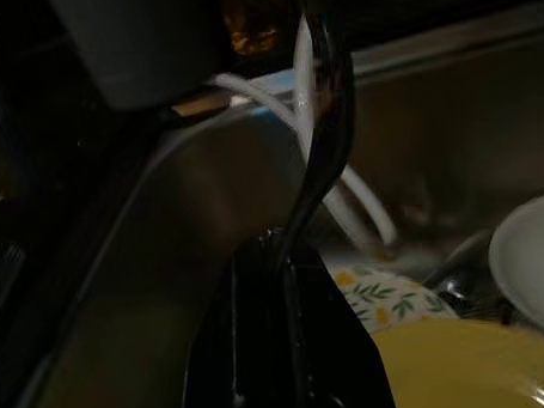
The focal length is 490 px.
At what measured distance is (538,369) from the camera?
31.3cm

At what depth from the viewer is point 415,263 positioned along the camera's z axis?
1.425ft

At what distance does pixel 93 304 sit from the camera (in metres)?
0.275

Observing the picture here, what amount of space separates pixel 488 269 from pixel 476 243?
0.024 m

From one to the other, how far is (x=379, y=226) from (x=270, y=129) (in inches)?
5.19

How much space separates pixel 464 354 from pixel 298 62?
0.220m

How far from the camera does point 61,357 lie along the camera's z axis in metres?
0.243

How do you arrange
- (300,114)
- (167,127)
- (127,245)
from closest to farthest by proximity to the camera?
(300,114) < (127,245) < (167,127)

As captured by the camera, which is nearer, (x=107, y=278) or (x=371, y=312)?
(x=107, y=278)

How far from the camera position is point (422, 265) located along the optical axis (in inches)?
17.04

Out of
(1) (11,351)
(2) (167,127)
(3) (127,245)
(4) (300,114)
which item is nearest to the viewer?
(1) (11,351)

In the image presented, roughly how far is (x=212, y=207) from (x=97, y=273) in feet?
0.417

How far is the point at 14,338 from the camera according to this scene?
0.746 ft

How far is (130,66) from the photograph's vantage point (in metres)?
0.355

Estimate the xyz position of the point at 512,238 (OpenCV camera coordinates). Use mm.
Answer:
(186, 26, 389)

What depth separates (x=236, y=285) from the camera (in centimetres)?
8.2

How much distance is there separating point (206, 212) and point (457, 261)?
8.64 inches

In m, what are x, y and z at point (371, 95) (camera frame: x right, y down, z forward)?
(0.074, -0.082, 0.362)

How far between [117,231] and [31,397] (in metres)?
0.122

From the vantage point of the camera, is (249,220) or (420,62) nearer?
(420,62)

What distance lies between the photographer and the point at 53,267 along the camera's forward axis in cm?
26.7

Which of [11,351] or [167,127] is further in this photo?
[167,127]

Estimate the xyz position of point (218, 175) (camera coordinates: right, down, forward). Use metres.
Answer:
(-0.045, -0.024, 0.390)
